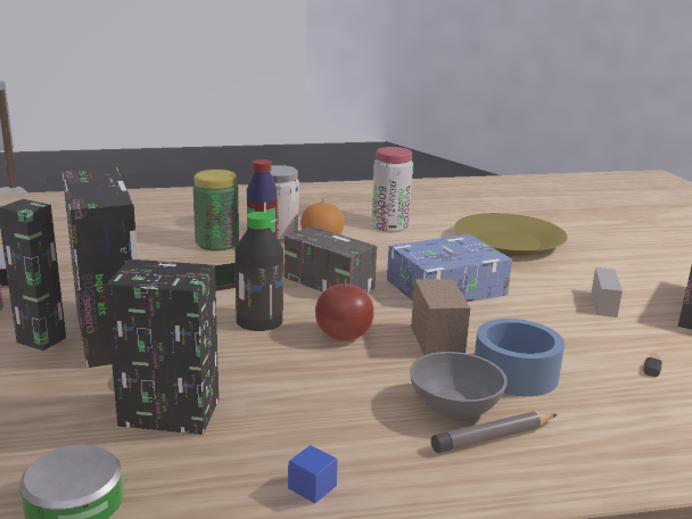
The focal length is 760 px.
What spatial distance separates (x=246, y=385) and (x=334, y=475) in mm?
199

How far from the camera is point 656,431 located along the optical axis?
2.642 feet

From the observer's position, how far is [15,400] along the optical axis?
2.630 feet

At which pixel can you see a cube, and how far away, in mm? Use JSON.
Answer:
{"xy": [312, 474], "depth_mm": 664}

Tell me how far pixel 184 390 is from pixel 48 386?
0.638 feet

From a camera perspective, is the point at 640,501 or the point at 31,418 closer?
the point at 640,501

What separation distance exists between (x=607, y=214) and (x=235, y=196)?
2.354 feet

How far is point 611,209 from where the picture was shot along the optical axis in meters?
1.50

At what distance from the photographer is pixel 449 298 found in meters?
0.93

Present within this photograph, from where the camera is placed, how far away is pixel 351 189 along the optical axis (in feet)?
5.14

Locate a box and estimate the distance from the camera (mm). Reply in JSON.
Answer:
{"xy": [97, 249], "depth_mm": 823}

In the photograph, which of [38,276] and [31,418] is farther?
[38,276]

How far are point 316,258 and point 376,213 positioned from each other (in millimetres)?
278

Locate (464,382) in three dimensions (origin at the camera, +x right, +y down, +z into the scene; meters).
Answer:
(0.132, 0.137, 0.856)

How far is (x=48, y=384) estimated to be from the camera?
83.4cm

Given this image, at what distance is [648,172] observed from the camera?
176.2cm

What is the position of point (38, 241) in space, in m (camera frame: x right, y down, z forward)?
(-0.356, -0.020, 0.859)

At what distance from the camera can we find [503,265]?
1084 mm

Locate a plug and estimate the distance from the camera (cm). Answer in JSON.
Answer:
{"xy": [652, 365], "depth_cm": 91.0}
